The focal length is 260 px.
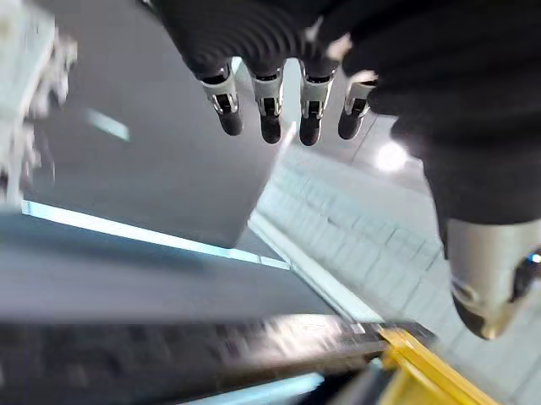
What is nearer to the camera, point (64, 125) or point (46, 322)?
point (46, 322)

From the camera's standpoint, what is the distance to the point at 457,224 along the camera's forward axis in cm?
6.4

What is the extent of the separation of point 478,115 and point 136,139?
2.290 feet

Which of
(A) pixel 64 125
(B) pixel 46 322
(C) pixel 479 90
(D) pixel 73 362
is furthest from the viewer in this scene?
(A) pixel 64 125

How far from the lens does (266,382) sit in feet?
0.758

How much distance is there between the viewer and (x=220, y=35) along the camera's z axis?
61 millimetres

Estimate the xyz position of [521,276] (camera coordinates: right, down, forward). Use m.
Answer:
(0.061, 0.014, 0.065)

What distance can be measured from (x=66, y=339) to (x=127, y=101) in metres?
0.565

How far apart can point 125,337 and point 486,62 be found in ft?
0.738

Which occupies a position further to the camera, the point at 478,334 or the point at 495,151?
the point at 478,334

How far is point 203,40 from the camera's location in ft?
0.204

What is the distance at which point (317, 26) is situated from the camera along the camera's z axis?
0.049 metres

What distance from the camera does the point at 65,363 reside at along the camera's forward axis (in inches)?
5.67

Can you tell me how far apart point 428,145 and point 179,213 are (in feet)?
2.584

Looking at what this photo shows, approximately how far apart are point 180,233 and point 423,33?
830mm

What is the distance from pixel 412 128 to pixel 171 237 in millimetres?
801

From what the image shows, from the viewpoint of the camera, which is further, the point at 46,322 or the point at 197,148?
the point at 197,148

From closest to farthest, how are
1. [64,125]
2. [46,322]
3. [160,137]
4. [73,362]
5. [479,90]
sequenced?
[479,90] < [73,362] < [46,322] < [64,125] < [160,137]

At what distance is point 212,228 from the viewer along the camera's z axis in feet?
2.846

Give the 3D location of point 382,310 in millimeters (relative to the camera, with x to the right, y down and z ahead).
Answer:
(474, 412, 1180)

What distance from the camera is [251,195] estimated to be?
2.965 ft

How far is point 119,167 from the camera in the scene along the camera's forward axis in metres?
0.616

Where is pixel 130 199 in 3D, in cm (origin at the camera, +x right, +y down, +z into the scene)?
(-36.7, -4.7, 66.5)
